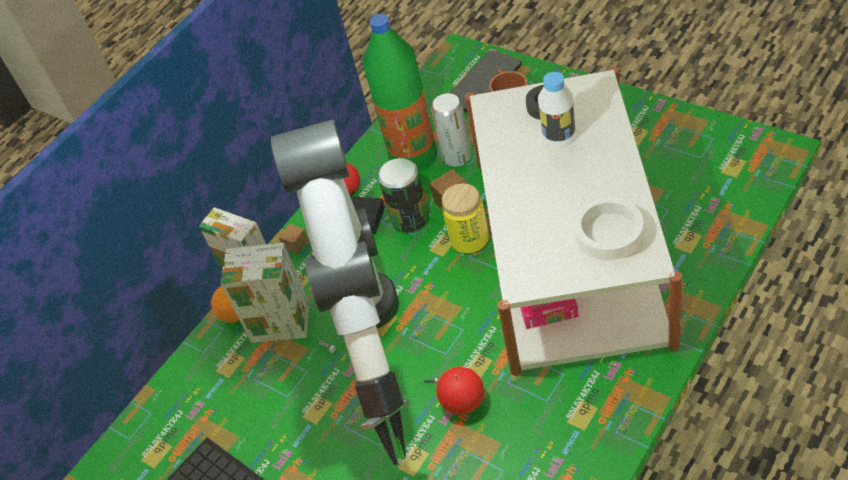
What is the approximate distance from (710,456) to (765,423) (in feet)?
0.483

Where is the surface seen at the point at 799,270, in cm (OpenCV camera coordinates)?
(91.0, 7.4, 255.7)

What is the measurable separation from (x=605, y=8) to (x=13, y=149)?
192.0 centimetres

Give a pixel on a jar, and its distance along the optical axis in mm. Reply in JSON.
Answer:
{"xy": [464, 218], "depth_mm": 1672}

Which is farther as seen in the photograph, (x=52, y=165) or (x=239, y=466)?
(x=52, y=165)

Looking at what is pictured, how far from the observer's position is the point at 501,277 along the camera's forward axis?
1.484m

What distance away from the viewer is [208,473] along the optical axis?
60.69 inches

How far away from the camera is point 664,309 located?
5.229ft

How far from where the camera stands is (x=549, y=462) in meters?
1.480

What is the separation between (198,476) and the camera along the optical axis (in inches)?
60.67

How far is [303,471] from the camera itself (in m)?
1.537

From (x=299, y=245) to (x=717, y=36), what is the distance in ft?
5.982

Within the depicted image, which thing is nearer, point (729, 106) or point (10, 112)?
point (729, 106)

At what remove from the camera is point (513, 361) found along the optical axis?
5.081 ft

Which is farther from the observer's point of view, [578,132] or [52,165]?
[52,165]

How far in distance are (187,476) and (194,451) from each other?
0.135 feet

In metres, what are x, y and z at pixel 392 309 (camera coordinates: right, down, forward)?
(-0.050, 0.110, 1.670)

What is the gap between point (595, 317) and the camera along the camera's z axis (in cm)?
160.5
